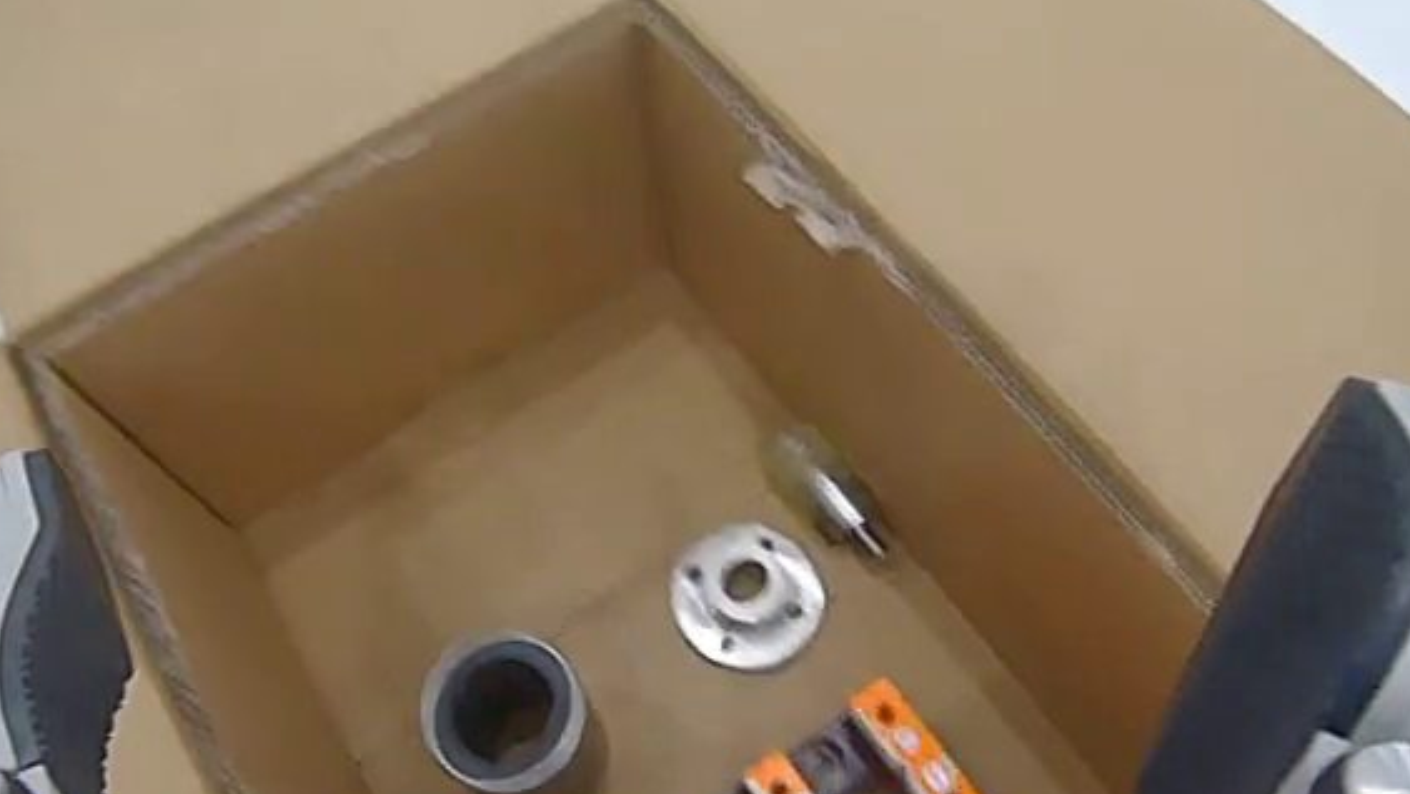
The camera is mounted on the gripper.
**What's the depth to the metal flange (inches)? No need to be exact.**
18

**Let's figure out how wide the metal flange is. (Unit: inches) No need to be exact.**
2

